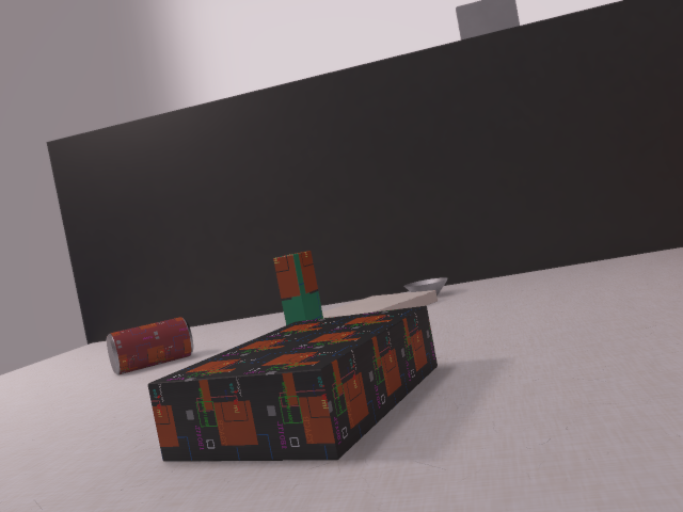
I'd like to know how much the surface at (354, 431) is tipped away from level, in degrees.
around 90°
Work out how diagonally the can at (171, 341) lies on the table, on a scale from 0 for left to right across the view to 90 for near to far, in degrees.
around 29°
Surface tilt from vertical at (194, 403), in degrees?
around 0°
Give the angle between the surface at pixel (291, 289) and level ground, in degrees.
around 90°
